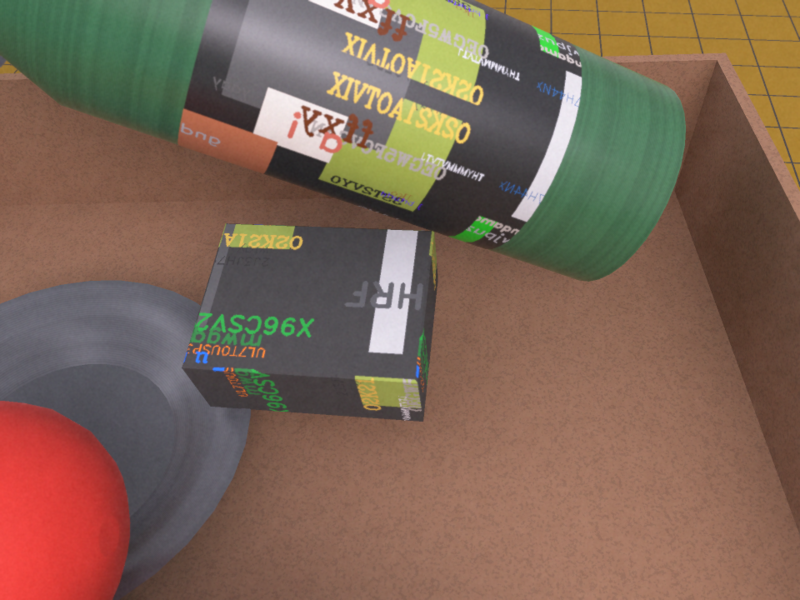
What's the distance to pixel (102,424) from the camera position? A rough figure will do. 0.28 m.
How much distance separates the camera from the box @ (317,322)? A rough figure will do. 0.24 m.
Which is closer to the camera if you compare pixel (612,251) and pixel (329,217)? Pixel (612,251).
What's the distance to pixel (562,530) from the camera position? A rough figure will do. 0.25 m.
Along the viewing direction, how far away is pixel (496,193)? A rough figure will do. 0.23 m.
Is it more than 0.12 m from the camera to pixel (637,159)? Answer yes or no. Yes.
Pixel (329,217) is how far from the box @ (317,322)? A rough figure will do. 0.12 m.
